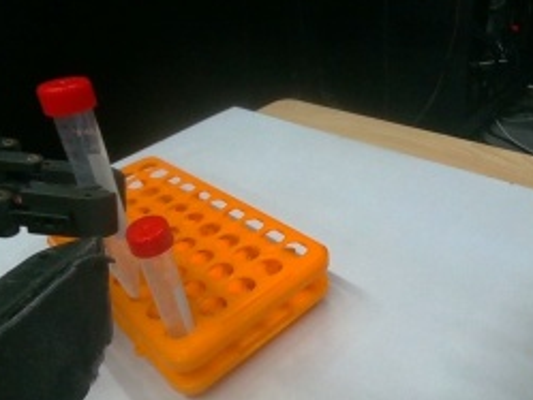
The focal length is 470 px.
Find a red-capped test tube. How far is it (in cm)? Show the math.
Location: (148, 234)
Edge pixels: (146, 282), (178, 271)
Apparent span = √((178 - 146)² + (282 - 271)²) = 34 px
Real span ≈ 1.6 cm
Depth = focal length × real span / apparent span = 470 × 1.6 / 34 = 22.1 cm
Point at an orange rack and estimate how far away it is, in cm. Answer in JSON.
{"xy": [253, 266], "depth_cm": 30.1}
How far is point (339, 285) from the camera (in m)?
0.345
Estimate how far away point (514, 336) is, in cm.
28.7
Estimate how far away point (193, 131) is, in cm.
61.8
